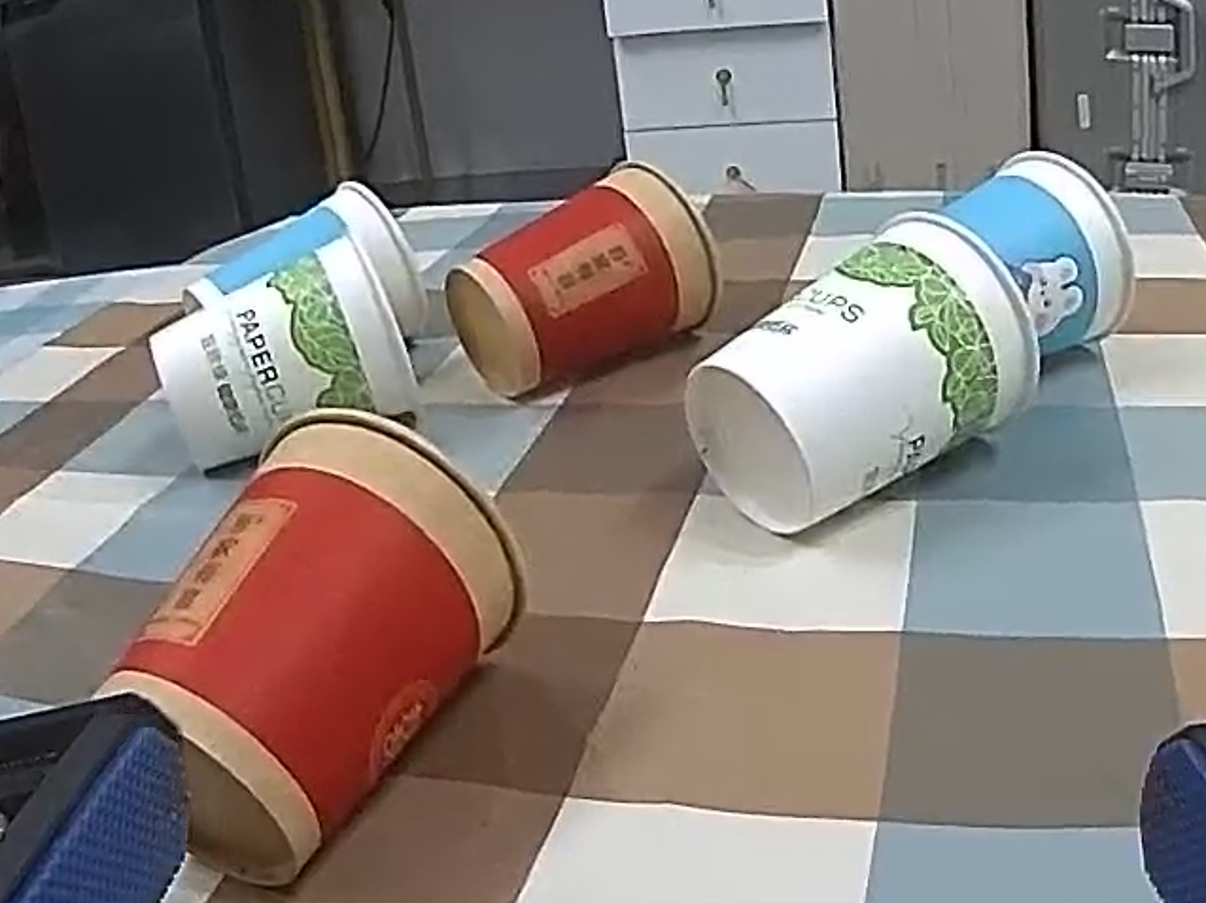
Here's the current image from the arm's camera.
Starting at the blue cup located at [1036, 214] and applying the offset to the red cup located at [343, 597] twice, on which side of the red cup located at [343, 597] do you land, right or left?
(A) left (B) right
A
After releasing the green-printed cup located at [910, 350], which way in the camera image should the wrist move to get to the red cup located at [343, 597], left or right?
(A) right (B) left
B
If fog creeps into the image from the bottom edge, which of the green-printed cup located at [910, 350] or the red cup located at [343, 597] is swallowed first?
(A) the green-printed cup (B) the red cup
B
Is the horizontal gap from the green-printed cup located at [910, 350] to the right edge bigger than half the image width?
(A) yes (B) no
B
